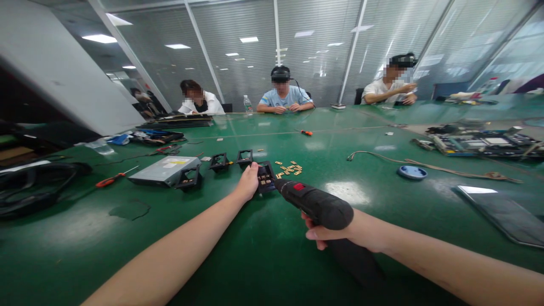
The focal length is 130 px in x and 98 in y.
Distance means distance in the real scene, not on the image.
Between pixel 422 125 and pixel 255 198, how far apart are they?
106.4cm

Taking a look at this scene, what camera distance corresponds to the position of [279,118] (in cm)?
140.9

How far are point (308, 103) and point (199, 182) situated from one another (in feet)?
4.890

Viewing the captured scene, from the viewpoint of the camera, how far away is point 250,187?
0.337 metres

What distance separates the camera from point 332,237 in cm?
17.7

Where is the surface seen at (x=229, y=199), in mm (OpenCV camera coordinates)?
(-102, 128, 303)

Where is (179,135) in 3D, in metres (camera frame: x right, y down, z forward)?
(-0.638, -0.199, 0.890)

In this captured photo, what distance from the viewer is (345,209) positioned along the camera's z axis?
15.2 cm

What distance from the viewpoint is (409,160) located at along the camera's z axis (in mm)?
474

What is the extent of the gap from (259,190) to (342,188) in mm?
235

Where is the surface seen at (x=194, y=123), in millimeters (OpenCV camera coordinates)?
(-662, -375, 1106)

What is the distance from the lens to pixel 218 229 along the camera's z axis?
0.863 feet

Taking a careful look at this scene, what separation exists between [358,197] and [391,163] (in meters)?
0.267

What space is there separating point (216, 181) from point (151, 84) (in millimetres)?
3408

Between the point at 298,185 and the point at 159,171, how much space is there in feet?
1.719

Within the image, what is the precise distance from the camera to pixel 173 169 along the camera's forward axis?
48.3cm

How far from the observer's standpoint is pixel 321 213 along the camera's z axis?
0.154m

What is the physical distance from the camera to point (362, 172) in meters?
0.442
